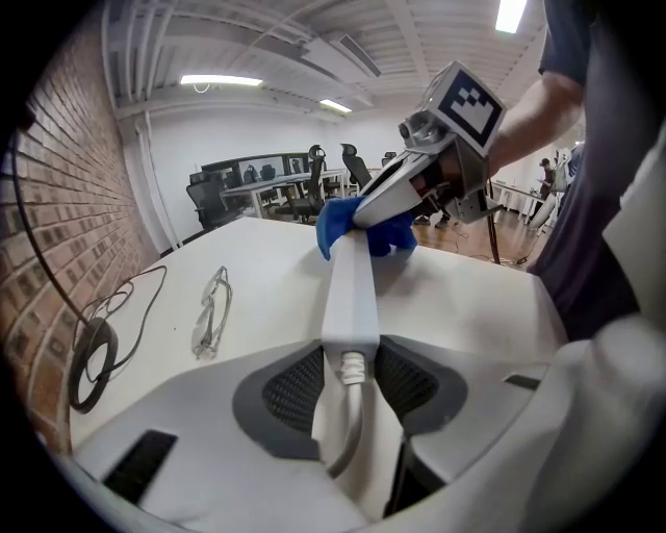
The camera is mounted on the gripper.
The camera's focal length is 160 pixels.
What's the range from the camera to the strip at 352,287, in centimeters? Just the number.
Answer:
10.9
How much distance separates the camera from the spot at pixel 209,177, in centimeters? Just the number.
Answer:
188.5
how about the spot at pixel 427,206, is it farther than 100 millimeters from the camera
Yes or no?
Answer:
yes
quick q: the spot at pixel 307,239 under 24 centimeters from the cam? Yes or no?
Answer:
no
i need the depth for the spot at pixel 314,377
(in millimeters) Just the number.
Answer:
78
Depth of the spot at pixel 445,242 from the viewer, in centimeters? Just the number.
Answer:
187.6
